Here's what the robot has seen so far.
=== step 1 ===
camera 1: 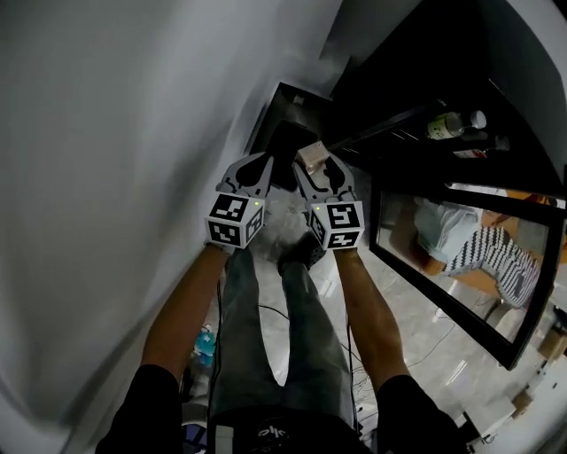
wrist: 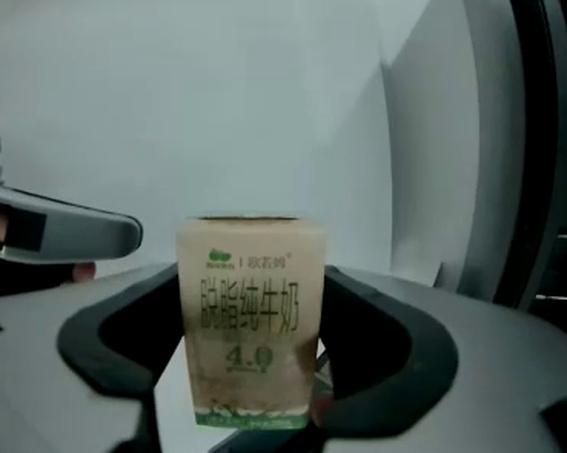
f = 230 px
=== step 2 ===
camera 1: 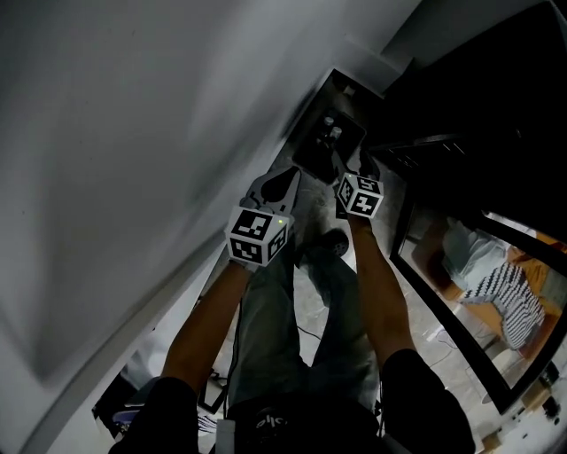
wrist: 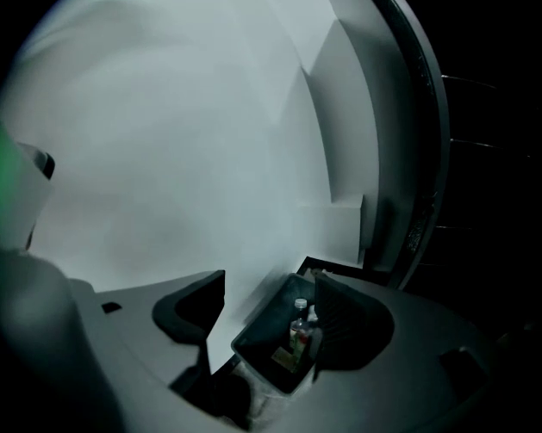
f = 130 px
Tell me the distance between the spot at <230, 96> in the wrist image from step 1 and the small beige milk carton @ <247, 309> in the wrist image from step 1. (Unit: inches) 12.9 in
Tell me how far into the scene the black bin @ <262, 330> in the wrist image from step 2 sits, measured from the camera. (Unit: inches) 12.7 in
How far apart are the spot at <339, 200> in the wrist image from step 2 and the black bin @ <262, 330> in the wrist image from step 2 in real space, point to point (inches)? 20.3 in
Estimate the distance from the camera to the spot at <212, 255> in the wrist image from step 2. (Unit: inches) 11.7 in
